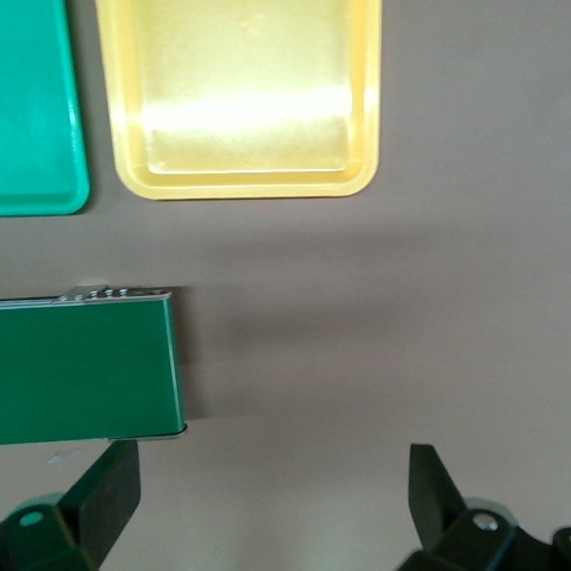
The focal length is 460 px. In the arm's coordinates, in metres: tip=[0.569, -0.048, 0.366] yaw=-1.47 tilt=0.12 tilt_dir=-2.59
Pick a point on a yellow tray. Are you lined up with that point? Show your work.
Yellow tray: pixel (240, 98)
Going straight down, the gripper lands at: (279, 269)
Error right in the picture ≈ -0.036 m
Error up in the picture ≈ 0.182 m
Picture right, in the arm's axes = (cos(yaw), sin(yaw)) = (cos(-1.47), sin(-1.47)) = (0.101, -0.995)
Picture up, in the arm's axes = (-sin(yaw), cos(yaw)) = (0.995, 0.101)
Move = error right · picture right + error up · picture up = -0.036 · (0.101, -0.995) + 0.182 · (0.995, 0.101) = (0.177, 0.054) m
Goal = tip + move = (0.569, -0.048) + (0.177, 0.054) = (0.746, 0.006) m
Length of the move = √(0.177² + 0.054²) = 0.185 m
Lined up (within 0.02 m)? 0.185 ≥ 0.02, so no
